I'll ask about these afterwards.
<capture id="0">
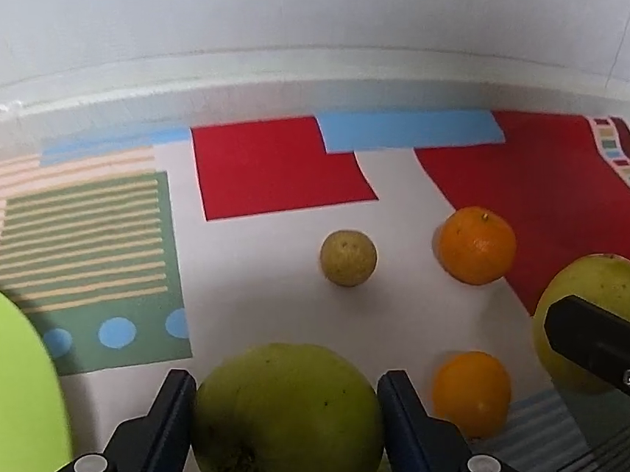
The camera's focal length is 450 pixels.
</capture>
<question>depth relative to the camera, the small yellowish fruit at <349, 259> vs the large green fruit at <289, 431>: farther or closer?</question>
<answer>farther</answer>
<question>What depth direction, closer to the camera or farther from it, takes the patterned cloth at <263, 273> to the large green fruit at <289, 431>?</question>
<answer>closer</answer>
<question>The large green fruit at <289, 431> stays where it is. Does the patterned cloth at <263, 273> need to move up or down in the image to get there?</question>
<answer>down</answer>
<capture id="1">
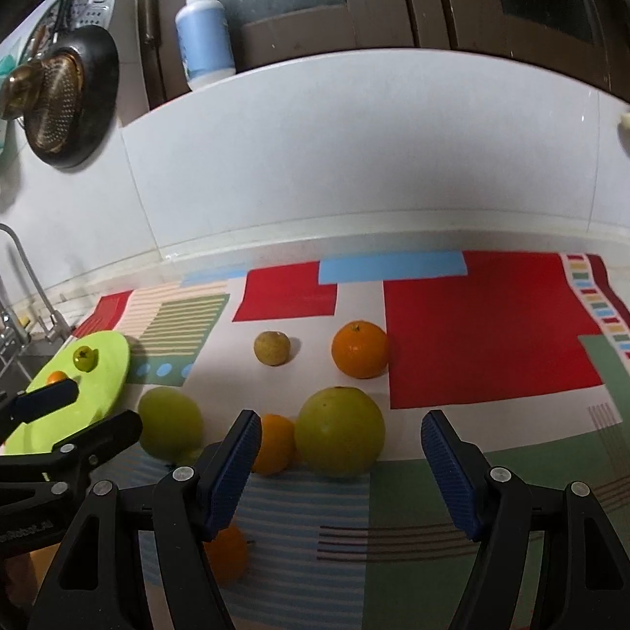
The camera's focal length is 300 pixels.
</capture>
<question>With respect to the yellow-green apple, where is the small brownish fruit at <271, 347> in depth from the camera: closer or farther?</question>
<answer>farther</answer>
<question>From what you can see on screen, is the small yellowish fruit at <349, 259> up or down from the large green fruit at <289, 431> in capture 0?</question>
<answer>up</answer>
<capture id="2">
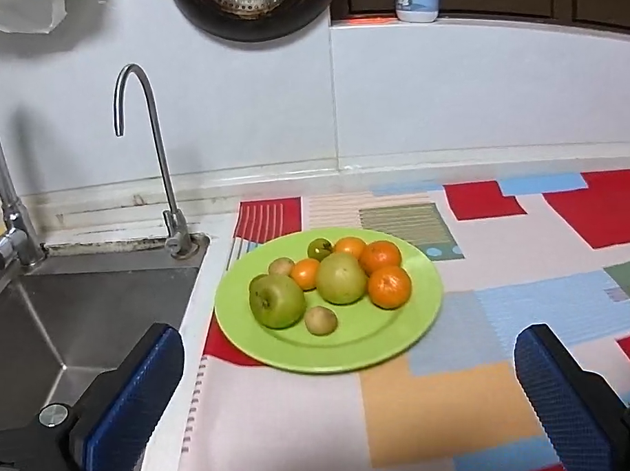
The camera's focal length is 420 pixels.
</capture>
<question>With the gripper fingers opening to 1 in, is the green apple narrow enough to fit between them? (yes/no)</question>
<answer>no</answer>
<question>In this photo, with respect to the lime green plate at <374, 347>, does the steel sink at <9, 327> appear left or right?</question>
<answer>left</answer>
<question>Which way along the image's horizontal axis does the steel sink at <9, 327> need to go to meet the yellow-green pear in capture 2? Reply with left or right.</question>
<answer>right</answer>
